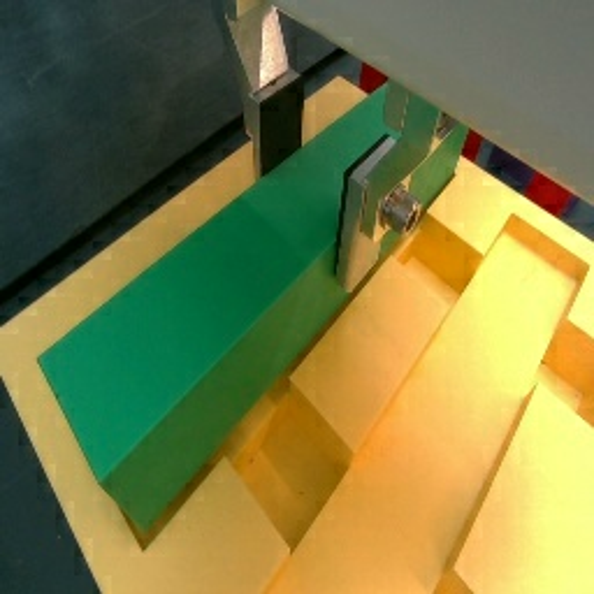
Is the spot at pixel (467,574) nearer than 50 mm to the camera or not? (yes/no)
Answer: No.
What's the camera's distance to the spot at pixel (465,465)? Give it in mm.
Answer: Roughly 139 mm.
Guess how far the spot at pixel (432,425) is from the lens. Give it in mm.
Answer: Roughly 145 mm.
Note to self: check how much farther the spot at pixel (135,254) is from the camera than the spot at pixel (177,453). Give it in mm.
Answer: Roughly 64 mm.
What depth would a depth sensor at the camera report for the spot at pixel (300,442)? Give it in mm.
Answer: Roughly 156 mm.
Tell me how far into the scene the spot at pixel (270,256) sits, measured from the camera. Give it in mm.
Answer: Roughly 121 mm.
